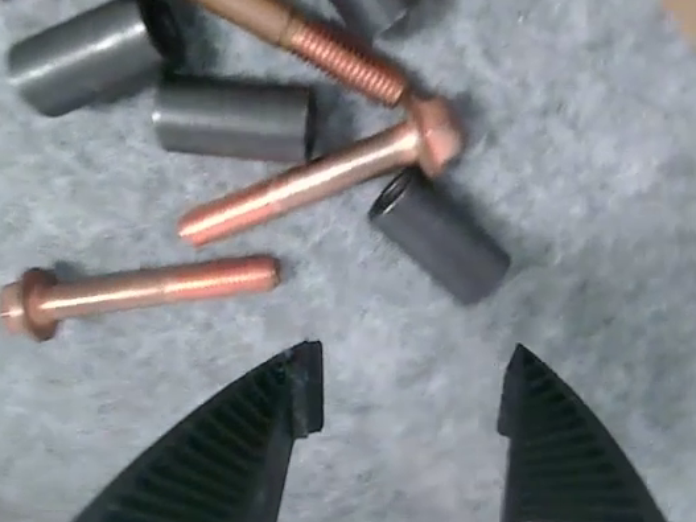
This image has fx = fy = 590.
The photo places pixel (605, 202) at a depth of 15.2 cm.
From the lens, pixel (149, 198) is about 16.1 cm away.
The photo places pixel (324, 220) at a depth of 16.0 cm.
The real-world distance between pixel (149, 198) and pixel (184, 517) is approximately 9.9 cm.
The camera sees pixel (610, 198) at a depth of 15.1 cm.
